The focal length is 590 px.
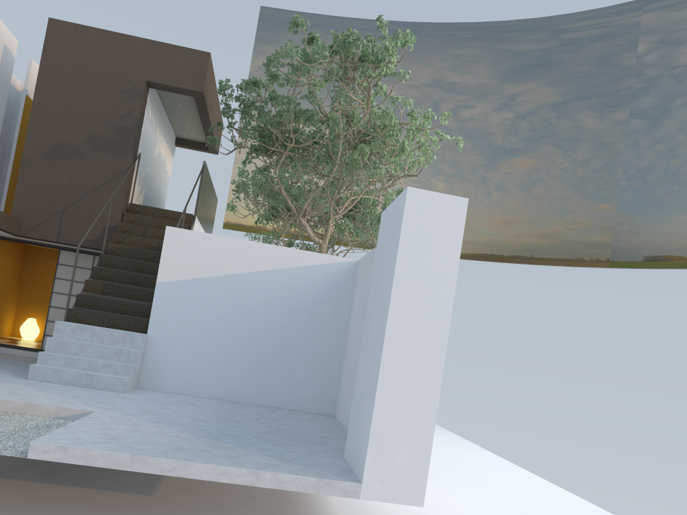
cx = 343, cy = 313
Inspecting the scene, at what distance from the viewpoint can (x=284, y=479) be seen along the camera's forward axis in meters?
4.28

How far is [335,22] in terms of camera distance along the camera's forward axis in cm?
2295

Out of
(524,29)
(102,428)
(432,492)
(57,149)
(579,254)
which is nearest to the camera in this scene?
(102,428)

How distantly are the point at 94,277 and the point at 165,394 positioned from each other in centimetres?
240

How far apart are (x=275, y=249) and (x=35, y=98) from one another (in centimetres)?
531

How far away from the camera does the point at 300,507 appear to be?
20.3 feet

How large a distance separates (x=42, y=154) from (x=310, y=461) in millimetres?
8019

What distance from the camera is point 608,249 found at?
61.3ft

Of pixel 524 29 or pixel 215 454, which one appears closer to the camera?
pixel 215 454

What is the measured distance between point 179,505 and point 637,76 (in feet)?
64.3

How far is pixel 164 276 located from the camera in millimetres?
8120

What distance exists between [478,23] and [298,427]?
2010 centimetres

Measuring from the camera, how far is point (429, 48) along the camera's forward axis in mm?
22297

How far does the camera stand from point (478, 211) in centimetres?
2111

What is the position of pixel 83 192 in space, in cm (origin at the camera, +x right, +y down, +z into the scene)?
(-442, -206, 1006)

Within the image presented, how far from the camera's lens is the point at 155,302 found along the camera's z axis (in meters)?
8.09

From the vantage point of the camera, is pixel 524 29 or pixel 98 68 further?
pixel 524 29

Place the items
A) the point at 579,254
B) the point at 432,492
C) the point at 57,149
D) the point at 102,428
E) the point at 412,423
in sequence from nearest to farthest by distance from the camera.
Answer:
1. the point at 412,423
2. the point at 102,428
3. the point at 432,492
4. the point at 57,149
5. the point at 579,254

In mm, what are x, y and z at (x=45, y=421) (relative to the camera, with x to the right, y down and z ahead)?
(-2701, 979, 5365)

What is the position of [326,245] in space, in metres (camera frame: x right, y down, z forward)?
(-0.30, -1.21, 10.54)

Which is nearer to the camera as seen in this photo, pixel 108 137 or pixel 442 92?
pixel 108 137

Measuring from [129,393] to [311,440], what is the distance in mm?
2742

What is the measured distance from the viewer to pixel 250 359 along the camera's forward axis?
8241 millimetres
